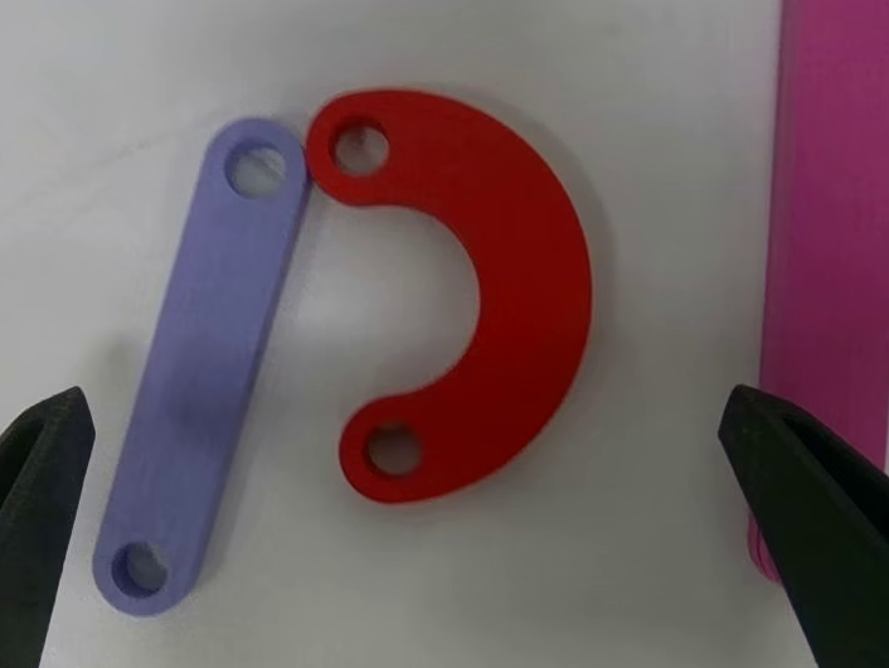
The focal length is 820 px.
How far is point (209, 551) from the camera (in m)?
0.15
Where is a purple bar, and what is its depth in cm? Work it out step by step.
Pixel: (203, 366)
Endpoints: (131, 614), (272, 120)
Size in pixels = √((272 − 131)² + (614 − 120)²) = 514 px
Real size ≈ 8.8 cm
Distance from the camera = focal length × real size ÷ size in pixels = 820 × 8.8 ÷ 514 = 14.0 cm
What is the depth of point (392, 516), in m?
0.14
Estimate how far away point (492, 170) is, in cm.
13.3
